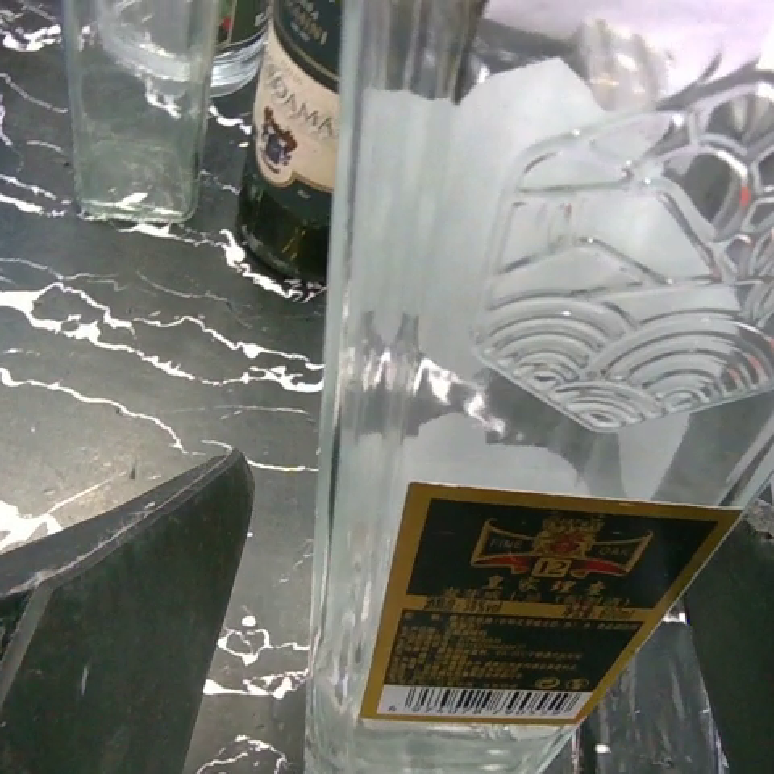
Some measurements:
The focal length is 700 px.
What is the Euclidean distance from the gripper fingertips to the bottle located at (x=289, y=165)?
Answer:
Measured at the fingertips, my distance to the bottle located at (x=289, y=165) is 19.8cm.
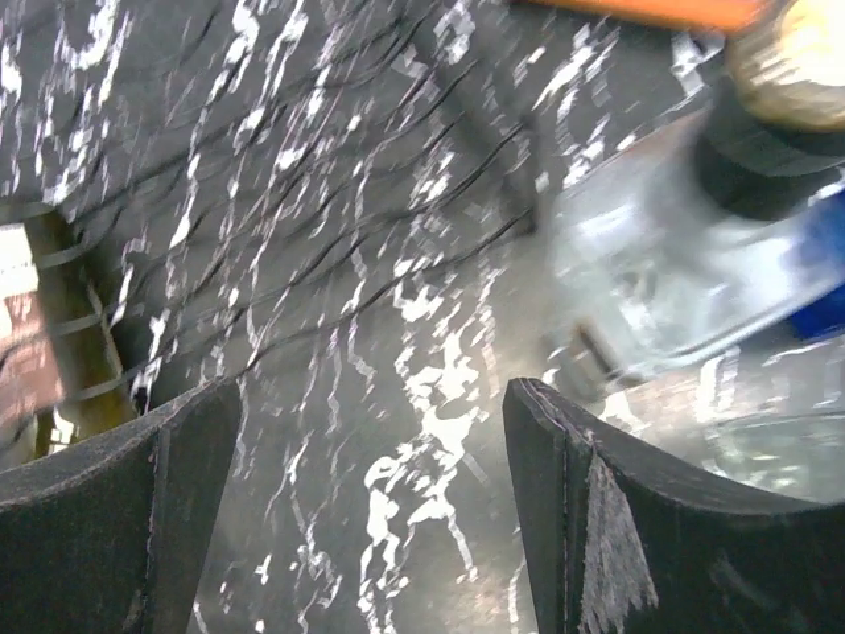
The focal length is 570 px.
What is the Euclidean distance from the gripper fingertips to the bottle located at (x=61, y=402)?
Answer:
Measured at the fingertips, my distance to the bottle located at (x=61, y=402) is 27.7cm.
